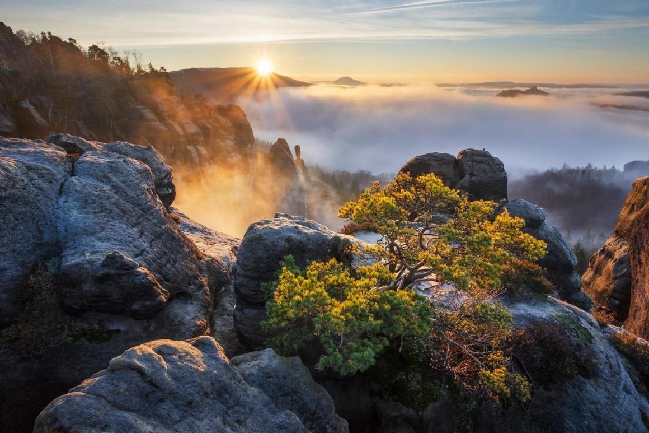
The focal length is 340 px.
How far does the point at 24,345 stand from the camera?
1651 cm

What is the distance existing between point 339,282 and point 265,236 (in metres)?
5.42

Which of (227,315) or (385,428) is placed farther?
(227,315)

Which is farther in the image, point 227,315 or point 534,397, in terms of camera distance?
point 227,315

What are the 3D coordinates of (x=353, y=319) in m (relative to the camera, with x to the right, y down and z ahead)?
(1.14, 4.01, 13.28)

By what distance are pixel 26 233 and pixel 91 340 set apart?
6462 millimetres

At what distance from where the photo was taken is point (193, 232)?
35.5 m

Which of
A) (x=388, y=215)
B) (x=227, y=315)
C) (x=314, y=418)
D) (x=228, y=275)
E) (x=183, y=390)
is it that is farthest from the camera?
(x=228, y=275)

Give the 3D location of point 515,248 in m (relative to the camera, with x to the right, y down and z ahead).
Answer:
(10.86, 1.84, 19.64)

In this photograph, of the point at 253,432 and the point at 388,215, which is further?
the point at 388,215

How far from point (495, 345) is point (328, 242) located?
33.1 feet

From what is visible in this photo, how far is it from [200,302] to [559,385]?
21315mm

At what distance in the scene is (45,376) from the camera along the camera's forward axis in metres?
16.7

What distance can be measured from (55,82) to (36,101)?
520 inches

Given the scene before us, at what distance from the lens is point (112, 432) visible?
8.94 metres

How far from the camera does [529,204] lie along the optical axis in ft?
140

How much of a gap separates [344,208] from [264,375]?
28.4ft

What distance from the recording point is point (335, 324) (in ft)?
42.6

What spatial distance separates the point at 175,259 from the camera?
22.5 m

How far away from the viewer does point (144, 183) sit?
2412 centimetres

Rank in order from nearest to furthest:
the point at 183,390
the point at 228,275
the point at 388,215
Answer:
the point at 183,390 → the point at 388,215 → the point at 228,275

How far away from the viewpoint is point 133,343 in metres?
18.5

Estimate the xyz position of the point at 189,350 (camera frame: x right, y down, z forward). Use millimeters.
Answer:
(-4868, 4853, 12341)
